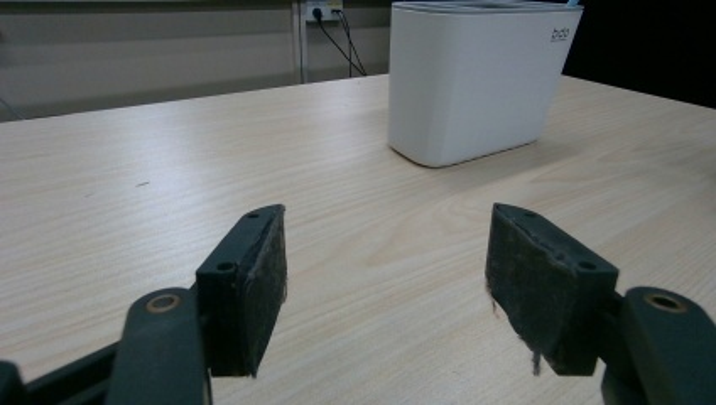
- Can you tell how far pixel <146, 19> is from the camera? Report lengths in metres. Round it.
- Somewhere near 1.20 metres.
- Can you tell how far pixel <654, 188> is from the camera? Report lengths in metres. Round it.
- Somewhere near 0.27 metres.
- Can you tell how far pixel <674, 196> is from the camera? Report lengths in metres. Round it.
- Somewhere near 0.26 metres.
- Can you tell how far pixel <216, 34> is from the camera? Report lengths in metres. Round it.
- Somewhere near 1.33 metres.
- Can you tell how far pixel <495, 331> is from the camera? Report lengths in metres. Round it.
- Somewhere near 0.16 metres.
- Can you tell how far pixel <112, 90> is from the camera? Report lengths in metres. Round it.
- Somewhere near 1.24 metres.
